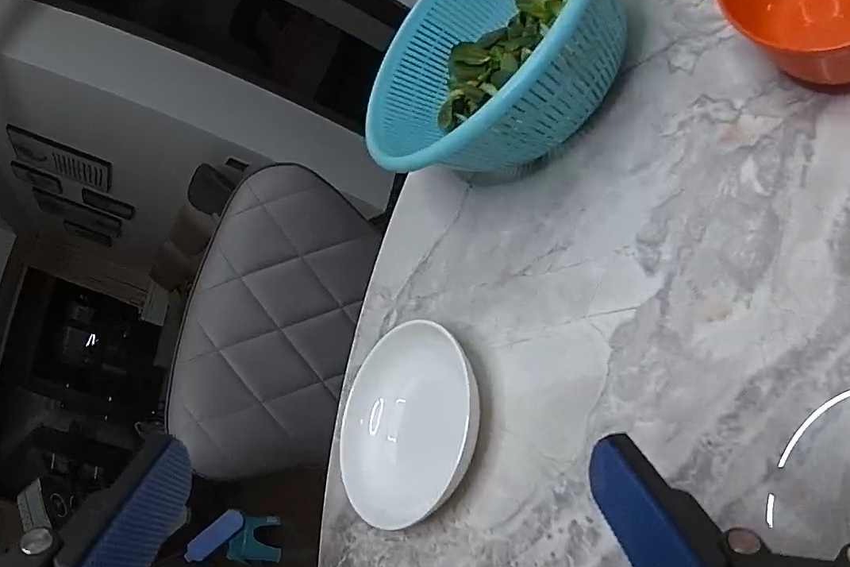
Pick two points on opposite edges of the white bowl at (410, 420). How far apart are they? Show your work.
Real span ≈ 15.0 cm
Edges: (387, 529), (430, 321)
Apparent span = √((430 - 387)² + (529 - 321)²) = 212 px
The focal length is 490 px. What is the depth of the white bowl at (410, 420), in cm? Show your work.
Distance from the camera = focal length · real span / apparent span = 490 · 15.0 / 212 = 34.7 cm
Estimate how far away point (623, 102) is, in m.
0.272
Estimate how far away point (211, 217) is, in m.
2.097
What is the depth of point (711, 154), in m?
0.209
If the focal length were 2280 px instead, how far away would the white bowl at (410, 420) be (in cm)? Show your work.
Distance from the camera = focal length · real span / apparent span = 2280 · 15.0 / 212 = 161.3 cm
